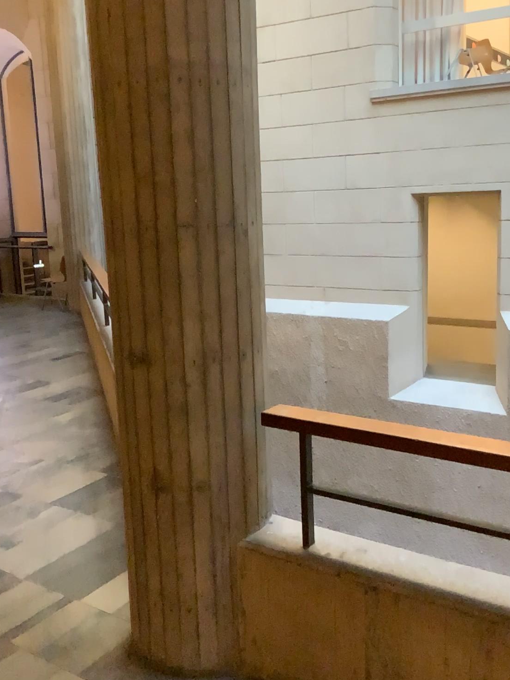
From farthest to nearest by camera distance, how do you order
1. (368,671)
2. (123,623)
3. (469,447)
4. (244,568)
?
(123,623), (244,568), (368,671), (469,447)

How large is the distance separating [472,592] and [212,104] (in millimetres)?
1606

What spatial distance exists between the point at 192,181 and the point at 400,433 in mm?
986

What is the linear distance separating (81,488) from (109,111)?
2456 mm

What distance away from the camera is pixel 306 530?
8.07ft

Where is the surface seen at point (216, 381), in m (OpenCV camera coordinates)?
(-0.12, 0.13, 2.38)

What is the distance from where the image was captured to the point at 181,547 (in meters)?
2.48

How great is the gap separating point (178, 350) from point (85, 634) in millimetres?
1223

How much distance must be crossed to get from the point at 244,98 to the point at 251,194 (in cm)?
31

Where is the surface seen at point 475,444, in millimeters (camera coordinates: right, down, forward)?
(636, 298, 2146)

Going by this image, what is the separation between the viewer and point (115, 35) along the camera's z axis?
2.19 meters

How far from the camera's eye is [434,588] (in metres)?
2.16

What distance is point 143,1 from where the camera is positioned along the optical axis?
6.95ft

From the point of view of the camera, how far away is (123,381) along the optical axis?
238 centimetres

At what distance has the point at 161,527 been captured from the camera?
2.49 meters

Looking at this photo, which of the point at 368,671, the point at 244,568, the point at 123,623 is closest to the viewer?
the point at 368,671

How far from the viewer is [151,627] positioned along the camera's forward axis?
8.55 ft

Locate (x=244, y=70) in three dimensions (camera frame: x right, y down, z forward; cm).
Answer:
(-3, -87, 232)

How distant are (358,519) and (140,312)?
100 centimetres

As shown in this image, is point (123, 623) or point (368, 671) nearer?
point (368, 671)

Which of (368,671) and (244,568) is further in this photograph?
(244,568)

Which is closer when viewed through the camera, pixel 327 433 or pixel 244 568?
pixel 327 433

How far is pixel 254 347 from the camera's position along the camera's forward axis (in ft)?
8.02
